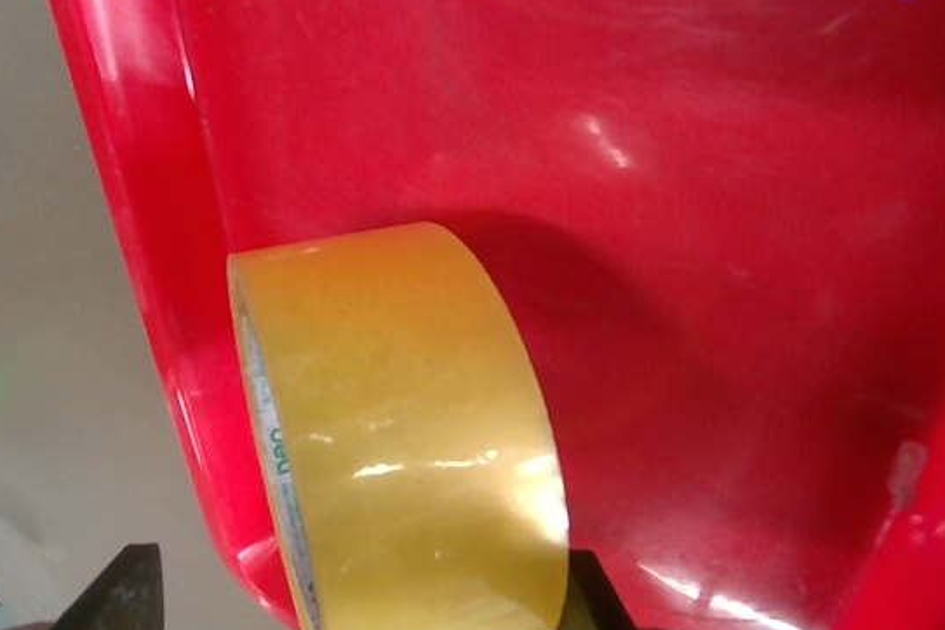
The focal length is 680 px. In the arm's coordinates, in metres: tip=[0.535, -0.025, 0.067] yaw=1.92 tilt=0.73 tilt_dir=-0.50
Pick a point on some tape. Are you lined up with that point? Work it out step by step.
Tape: pixel (413, 477)
Where the gripper would land if it went straight down: (367, 564)
Error right in the picture ~ 0.020 m
Error up in the picture ~ 0.049 m
Picture right, in the arm's axes = (cos(yaw), sin(yaw)) = (cos(1.92), sin(1.92)) = (-0.342, 0.940)
Picture up, in the arm's axes = (-sin(yaw), cos(yaw)) = (-0.940, -0.342)
Move = error right * picture right + error up * picture up = 0.020 * (-0.342, 0.940) + 0.049 * (-0.940, -0.342) = (-0.053, 0.002) m
Goal = tip + move = (0.535, -0.025) + (-0.053, 0.002) = (0.482, -0.023) m
Distance to move = sqrt((-0.053)**2 + 0.002**2) = 0.053 m
Lined up (within 0.02 m)? 0.053 >= 0.02, so no
